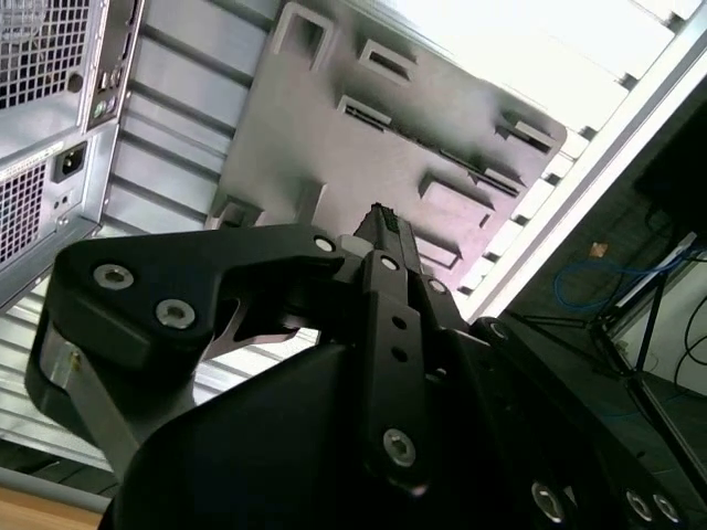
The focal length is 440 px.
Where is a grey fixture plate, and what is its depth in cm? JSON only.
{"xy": [305, 162], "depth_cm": 33.0}
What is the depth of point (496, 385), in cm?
8.8
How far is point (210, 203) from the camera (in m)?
0.36
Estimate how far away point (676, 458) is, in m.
0.94
